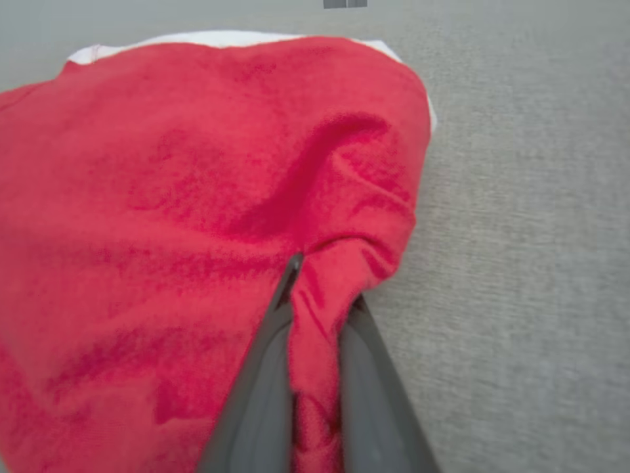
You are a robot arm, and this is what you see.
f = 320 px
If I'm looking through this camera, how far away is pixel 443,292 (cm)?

In camera coordinates, pixel 443,292 has a depth of 11.1 cm.

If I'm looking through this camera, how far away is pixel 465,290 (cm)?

In camera coordinates, pixel 465,290 has a depth of 11.0 cm.

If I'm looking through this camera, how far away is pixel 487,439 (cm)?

In camera coordinates, pixel 487,439 has a depth of 8.9 cm.

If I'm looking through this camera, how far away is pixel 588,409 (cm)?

In camera coordinates, pixel 588,409 has a depth of 8.9 cm.

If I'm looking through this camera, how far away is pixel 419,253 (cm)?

In camera coordinates, pixel 419,253 has a depth of 11.9 cm.

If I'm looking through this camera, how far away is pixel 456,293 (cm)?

In camera coordinates, pixel 456,293 has a depth of 11.0 cm.

